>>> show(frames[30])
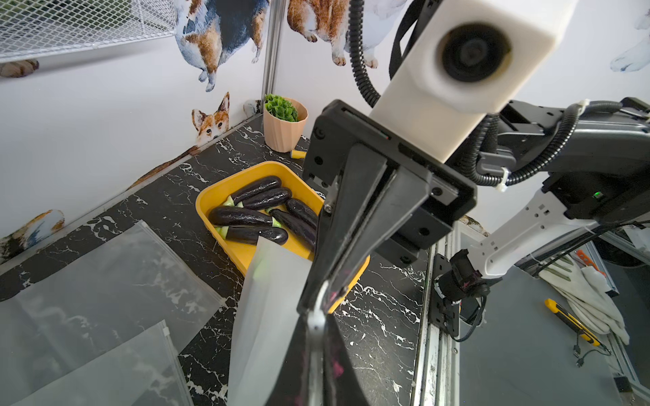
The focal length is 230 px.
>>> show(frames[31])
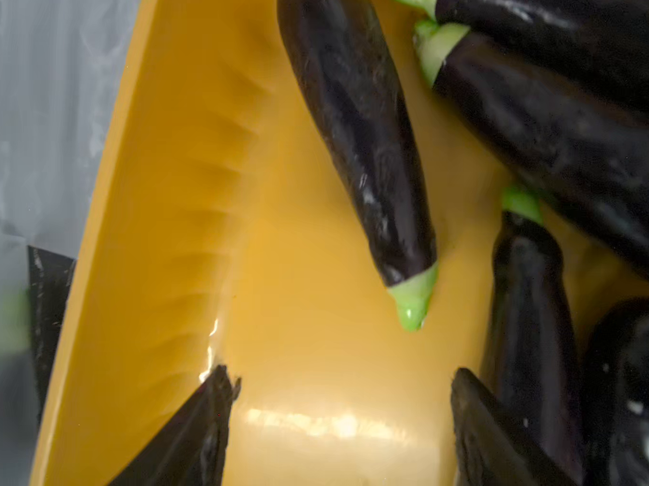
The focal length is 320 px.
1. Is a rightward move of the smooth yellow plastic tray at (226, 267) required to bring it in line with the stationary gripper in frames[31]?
Yes.
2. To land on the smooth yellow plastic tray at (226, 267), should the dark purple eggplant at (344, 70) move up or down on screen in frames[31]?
Down.
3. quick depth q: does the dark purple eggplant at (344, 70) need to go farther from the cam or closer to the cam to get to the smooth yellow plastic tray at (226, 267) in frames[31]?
Farther.
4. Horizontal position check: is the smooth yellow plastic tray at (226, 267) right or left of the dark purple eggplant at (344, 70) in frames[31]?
Left.
